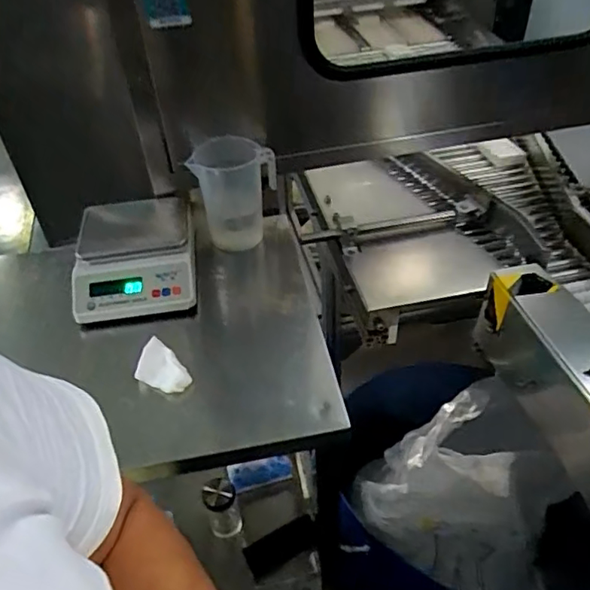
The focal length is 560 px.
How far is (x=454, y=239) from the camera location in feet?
3.490

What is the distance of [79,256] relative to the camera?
3.000 ft

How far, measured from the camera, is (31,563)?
24.7 centimetres

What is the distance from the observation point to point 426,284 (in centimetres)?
107.3

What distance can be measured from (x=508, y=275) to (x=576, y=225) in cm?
23.2

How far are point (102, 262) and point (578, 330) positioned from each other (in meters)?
0.764

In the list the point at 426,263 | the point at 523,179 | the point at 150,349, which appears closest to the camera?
the point at 150,349

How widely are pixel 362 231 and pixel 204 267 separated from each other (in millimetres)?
298

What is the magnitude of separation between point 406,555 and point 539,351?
45.6 centimetres

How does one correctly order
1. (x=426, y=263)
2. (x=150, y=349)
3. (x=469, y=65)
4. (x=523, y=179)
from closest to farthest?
(x=150, y=349)
(x=469, y=65)
(x=426, y=263)
(x=523, y=179)

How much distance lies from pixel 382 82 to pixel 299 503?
88.2 cm

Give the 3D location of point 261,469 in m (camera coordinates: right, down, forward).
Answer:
(-0.074, 0.386, 1.250)

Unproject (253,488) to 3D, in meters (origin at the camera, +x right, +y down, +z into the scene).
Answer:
(-0.093, 0.431, 1.255)

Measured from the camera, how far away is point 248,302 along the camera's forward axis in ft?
3.161

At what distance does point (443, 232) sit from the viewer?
1.068m

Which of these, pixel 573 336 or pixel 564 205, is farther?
pixel 564 205

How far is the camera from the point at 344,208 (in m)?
1.290

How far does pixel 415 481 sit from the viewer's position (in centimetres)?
92.1

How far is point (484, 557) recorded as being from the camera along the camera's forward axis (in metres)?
1.070

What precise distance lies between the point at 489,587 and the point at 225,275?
76.7 centimetres

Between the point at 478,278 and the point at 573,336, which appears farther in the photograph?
the point at 478,278

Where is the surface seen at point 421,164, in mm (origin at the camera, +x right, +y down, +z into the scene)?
(267, -275, 1186)

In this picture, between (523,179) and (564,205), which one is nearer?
(564,205)
